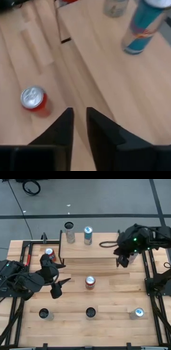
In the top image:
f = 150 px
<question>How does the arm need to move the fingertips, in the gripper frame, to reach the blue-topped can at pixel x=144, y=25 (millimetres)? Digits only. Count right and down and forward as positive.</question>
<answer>+123, -61, +191</answer>
